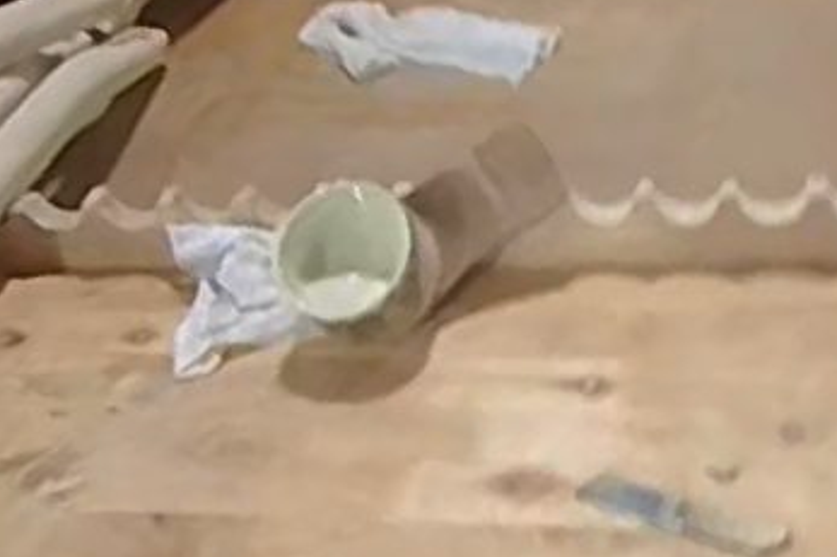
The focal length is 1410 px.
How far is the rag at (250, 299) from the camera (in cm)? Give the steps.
Opposite edges: (202, 221), (202, 375)
Physical size: about 9.1 cm
Apparent size = 375 - 221 = 154 px
Distance = focal length * physical size / apparent size = 1410 * 9.1 / 154 = 83.3 cm
